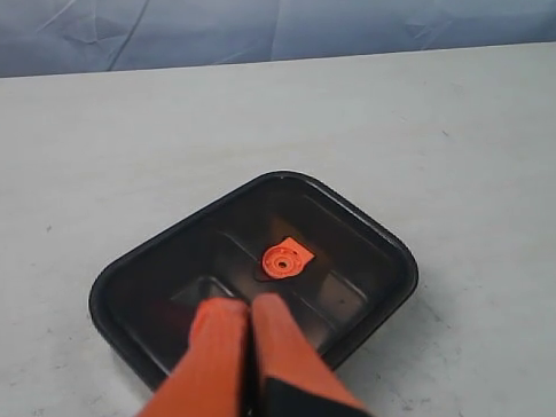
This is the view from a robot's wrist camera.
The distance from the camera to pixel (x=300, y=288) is 390 mm.
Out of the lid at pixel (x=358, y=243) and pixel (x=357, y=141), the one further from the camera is pixel (x=357, y=141).
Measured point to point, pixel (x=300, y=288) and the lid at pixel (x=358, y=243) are 59 mm apart.
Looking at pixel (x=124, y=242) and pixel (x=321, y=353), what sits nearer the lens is pixel (x=321, y=353).
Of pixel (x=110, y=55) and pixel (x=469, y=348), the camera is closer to pixel (x=469, y=348).
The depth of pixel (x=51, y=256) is 451 mm.
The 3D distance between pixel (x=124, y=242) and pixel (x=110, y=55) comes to 322 mm.
